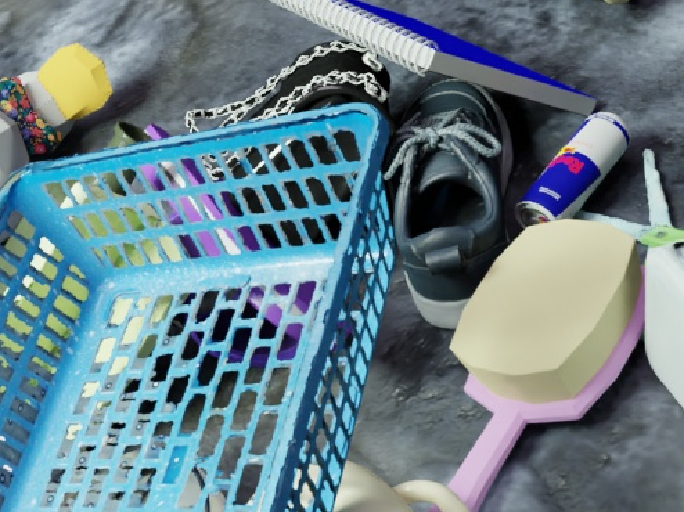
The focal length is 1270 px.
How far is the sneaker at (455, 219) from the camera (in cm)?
84.1
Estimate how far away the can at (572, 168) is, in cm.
82.2
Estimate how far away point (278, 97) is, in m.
0.814
